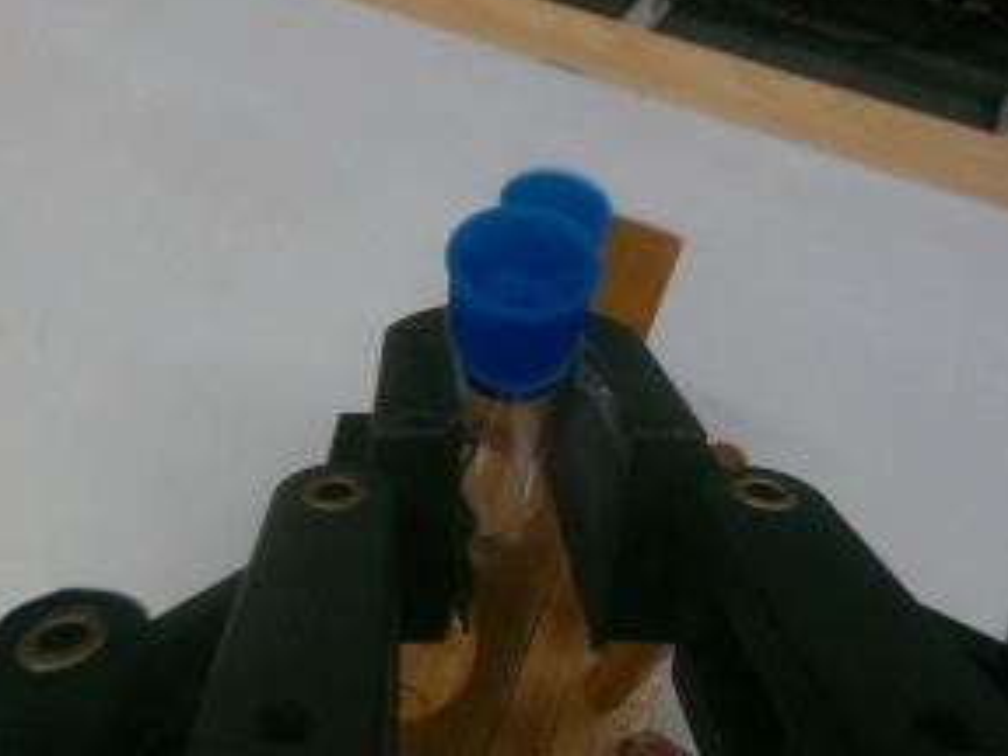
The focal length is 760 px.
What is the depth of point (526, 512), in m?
0.10
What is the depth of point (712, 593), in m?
0.07
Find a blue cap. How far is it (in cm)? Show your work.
Position in the image: (519, 253)
Endpoints: (523, 208), (523, 397)
Span in pixels = 397 − 208 = 189 px
Actual span ≈ 2.1 cm
Distance = focal length × actual span / span in pixels = 760 × 2.1 / 189 = 8.4 cm
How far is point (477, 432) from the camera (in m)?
0.09
